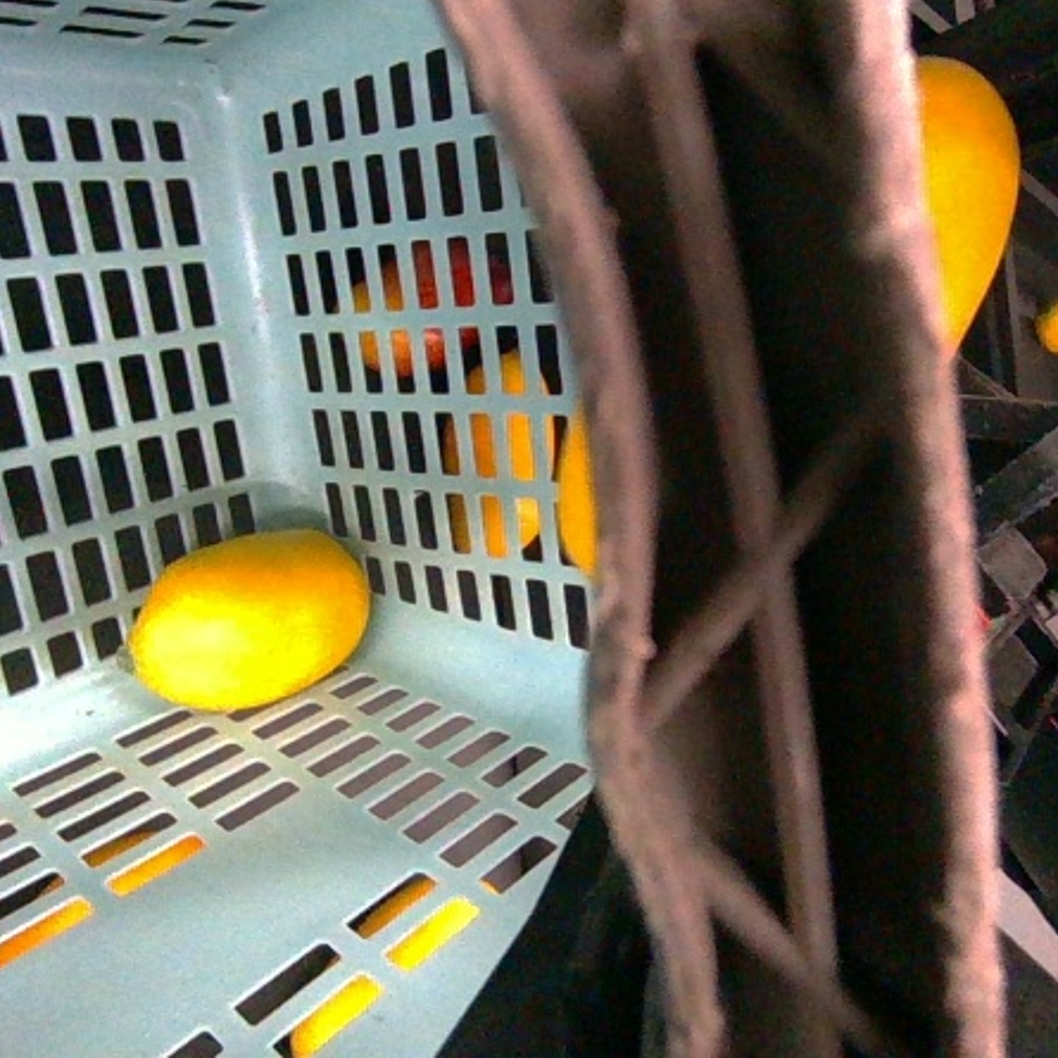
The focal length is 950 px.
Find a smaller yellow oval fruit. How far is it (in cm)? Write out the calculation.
Pixel: (248, 619)
Endpoints: (131, 657), (368, 585)
Size in pixels = sqrt((368 - 131)^2 + (657 - 585)^2) = 248 px
Physical size ≈ 7.6 cm
Depth = focal length * physical size / size in pixels = 950 * 7.6 / 248 = 29.1 cm
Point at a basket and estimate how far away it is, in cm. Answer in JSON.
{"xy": [148, 136], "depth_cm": 29.5}
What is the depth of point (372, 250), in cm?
29.2
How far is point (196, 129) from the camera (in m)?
0.303
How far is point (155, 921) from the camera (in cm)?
22.9
